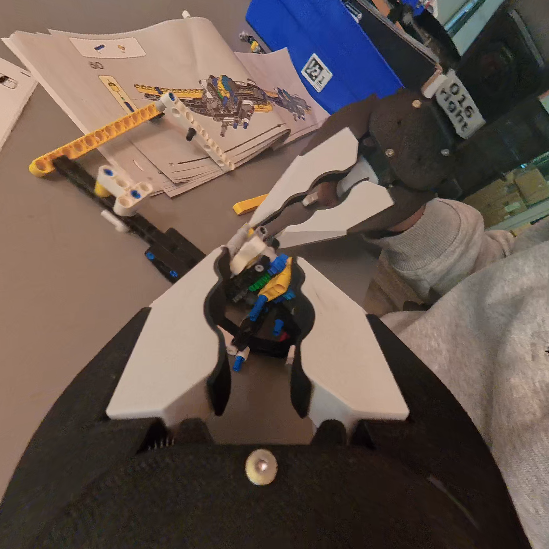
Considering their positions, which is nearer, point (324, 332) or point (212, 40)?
point (324, 332)

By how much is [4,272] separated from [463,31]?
276.25 inches

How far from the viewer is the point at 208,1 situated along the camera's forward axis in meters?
0.366

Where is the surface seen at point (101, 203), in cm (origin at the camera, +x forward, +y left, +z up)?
(15.5, 10.0, 4.0)

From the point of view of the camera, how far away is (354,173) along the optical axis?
22.0 centimetres

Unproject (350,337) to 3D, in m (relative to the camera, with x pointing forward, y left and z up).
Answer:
(0.084, -0.023, -0.020)

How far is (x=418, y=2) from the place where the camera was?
1759 mm

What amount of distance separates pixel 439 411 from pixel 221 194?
8.21 inches

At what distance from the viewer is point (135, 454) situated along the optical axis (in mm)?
53

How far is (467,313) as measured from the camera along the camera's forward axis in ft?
0.839

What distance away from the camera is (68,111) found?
0.568 feet

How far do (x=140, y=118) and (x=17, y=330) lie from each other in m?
0.154

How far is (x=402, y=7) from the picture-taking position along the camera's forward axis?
125.7cm

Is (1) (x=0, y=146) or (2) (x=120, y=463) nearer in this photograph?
(2) (x=120, y=463)

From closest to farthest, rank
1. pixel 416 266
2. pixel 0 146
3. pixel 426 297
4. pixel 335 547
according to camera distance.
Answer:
pixel 335 547 → pixel 0 146 → pixel 416 266 → pixel 426 297

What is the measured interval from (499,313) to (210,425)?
9.71 inches

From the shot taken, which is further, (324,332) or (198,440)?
(324,332)

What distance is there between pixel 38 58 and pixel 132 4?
147 millimetres

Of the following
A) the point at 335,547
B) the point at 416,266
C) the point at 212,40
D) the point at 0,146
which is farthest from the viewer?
the point at 416,266

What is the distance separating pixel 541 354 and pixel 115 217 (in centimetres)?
28.9

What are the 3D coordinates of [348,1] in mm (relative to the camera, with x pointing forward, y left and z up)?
(395, -103, 379)

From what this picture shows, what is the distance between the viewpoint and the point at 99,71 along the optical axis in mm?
201

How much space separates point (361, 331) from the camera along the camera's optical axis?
0.282 ft
